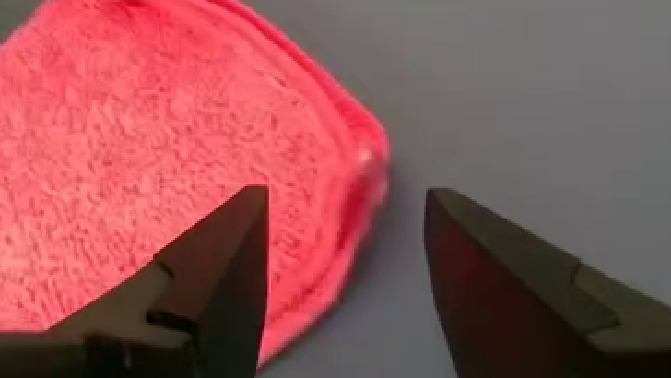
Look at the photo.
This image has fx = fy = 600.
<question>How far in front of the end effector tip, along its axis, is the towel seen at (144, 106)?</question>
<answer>73 millimeters</answer>
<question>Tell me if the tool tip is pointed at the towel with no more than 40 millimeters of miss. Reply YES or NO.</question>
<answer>NO</answer>
